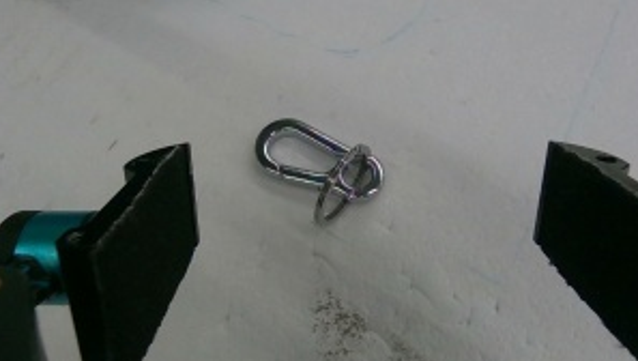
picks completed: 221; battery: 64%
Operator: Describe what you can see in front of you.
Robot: A shiny metal carabiner-style clip with a ring attached lies on a scuffed white surface between my two black gripper jaws.
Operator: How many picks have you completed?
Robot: 221 picks
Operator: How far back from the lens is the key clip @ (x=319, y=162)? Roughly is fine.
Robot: 17 cm.
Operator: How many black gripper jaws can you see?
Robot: Two jaws
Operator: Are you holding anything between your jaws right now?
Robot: No, my jaws are open and not gripping anything.
